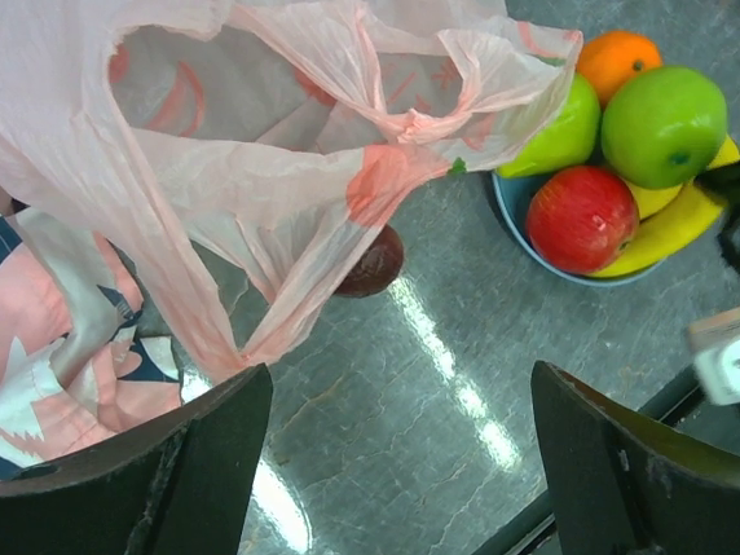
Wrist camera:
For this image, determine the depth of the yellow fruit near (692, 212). 410 mm
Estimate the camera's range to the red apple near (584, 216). 354 mm
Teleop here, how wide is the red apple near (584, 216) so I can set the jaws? 76 mm
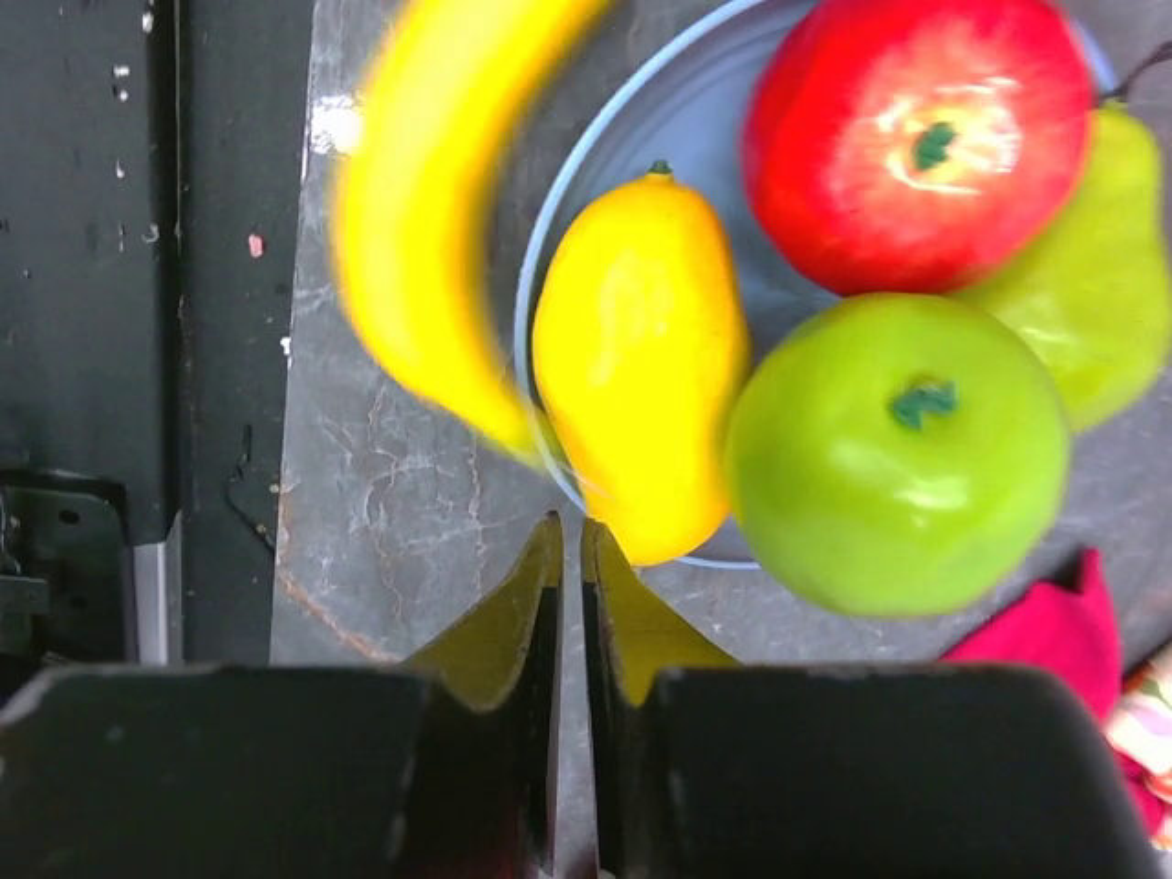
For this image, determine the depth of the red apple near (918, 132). 146 mm
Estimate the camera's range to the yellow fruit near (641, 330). 183 mm
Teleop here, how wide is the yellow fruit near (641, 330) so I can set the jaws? 59 mm
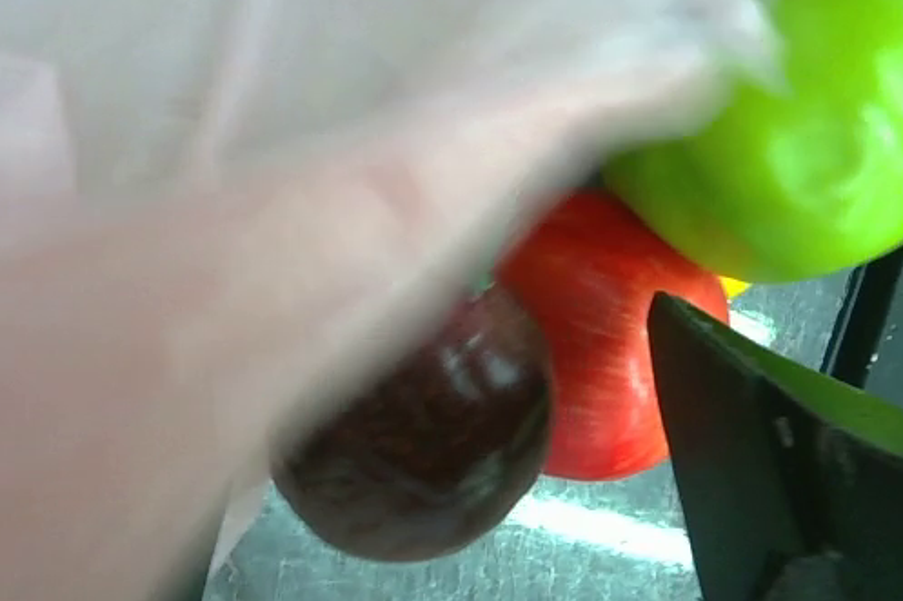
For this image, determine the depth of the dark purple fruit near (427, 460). 130 mm
